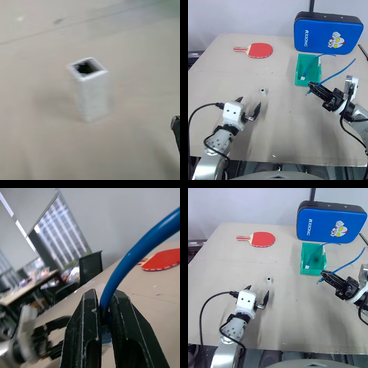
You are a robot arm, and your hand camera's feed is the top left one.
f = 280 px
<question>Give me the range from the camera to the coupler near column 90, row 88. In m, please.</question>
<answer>~0.158 meters</answer>
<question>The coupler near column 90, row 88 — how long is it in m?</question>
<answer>~0.037 meters</answer>
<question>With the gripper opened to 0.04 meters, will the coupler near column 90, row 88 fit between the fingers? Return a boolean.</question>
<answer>true</answer>
